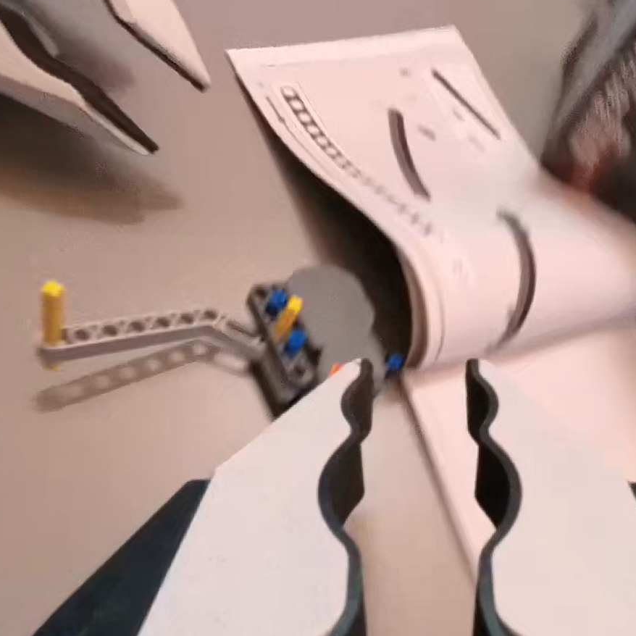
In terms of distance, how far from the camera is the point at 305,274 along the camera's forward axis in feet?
0.713

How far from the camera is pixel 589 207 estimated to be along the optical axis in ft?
0.877

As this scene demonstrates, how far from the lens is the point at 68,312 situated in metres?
0.225

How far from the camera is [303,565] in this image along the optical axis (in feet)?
0.248

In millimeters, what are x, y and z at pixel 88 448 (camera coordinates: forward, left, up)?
(203, 73, -45)

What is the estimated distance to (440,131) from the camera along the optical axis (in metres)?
0.297

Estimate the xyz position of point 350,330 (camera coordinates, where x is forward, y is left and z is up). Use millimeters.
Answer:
(209, -13, -6)

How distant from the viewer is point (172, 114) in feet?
0.894

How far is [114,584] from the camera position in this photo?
77mm

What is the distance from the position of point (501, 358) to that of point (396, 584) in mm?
104

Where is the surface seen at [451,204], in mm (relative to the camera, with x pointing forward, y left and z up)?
(240, -56, 44)

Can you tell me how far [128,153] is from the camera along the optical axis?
0.259m

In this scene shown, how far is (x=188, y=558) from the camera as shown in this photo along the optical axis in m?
0.079
